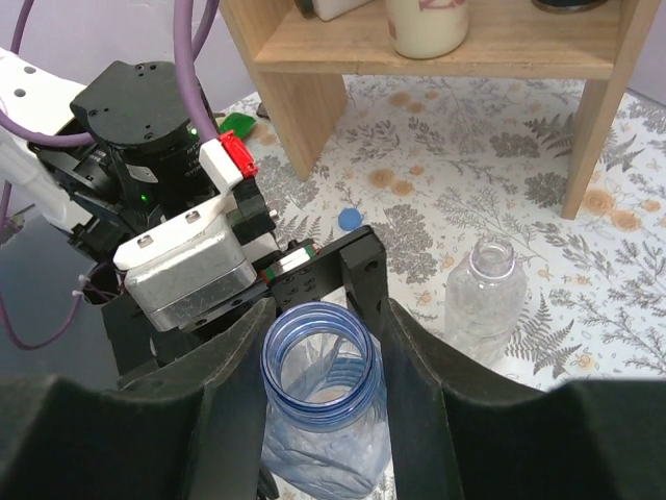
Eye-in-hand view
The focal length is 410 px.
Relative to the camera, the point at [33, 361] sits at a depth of 601 mm.
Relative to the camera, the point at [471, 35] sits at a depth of 408 mm.
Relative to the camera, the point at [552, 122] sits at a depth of 600 mm.
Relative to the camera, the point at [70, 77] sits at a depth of 696 mm.
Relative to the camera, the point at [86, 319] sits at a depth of 620 mm.
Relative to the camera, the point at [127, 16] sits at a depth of 674 mm.
